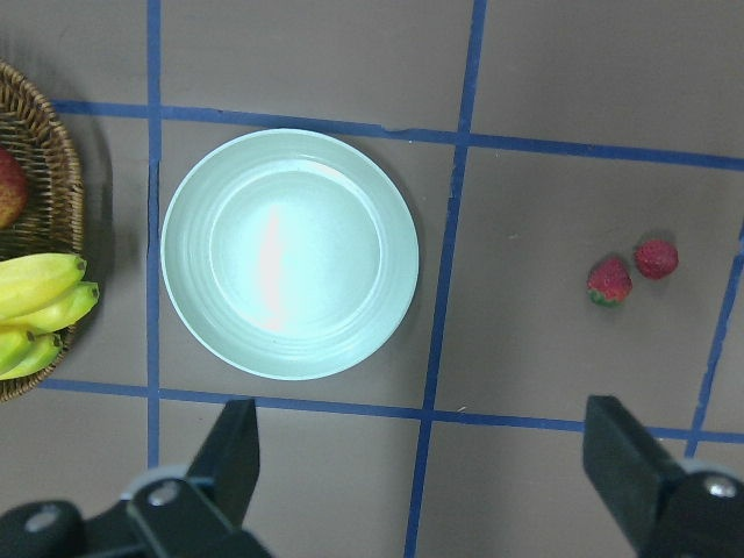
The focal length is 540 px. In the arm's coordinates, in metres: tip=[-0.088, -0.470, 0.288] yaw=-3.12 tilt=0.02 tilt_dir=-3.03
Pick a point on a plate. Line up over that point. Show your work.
Plate: pixel (291, 244)
Where the gripper would land: (396, 256)
Offset right in the picture ≈ -0.083 m
Offset up in the picture ≈ 0.010 m
Picture right, in the arm's axes = (cos(yaw), sin(yaw)) = (cos(-3.12), sin(-3.12)) = (-1.000, -0.022)
Picture up, in the arm's axes = (-sin(yaw), cos(yaw)) = (0.022, -1.000)
Move = offset right · picture right + offset up · picture up = -0.083 · (-1.000, -0.022) + 0.010 · (0.022, -1.000) = (0.083, -0.008) m
Target = tip + move = (-0.088, -0.470) + (0.083, -0.008) = (-0.005, -0.478) m
Length of the move = √(0.083² + (-0.008)²) = 0.083 m
Lined up already (within 0.02 m)? 0.083 ≥ 0.02, so no
